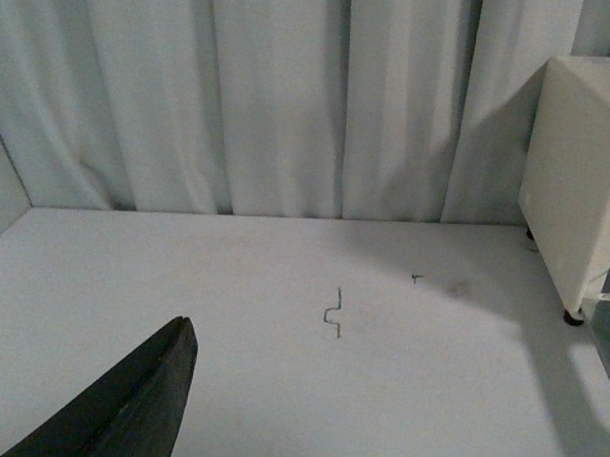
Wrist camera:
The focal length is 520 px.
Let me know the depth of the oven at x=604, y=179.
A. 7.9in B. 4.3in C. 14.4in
C
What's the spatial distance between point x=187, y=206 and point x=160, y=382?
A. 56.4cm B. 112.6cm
A
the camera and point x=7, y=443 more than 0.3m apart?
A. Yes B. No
A
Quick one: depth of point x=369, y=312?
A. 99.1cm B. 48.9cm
B
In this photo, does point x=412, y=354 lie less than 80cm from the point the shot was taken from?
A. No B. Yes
B
